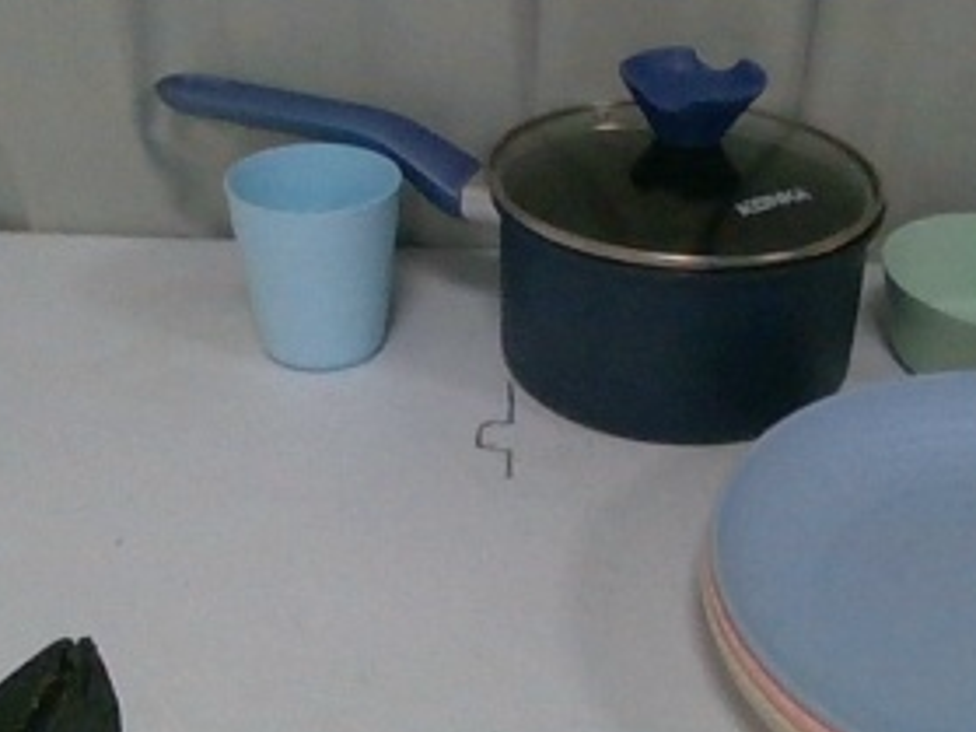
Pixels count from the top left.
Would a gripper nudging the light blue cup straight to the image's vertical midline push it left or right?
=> Right.
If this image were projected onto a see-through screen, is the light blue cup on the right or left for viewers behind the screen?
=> Right.
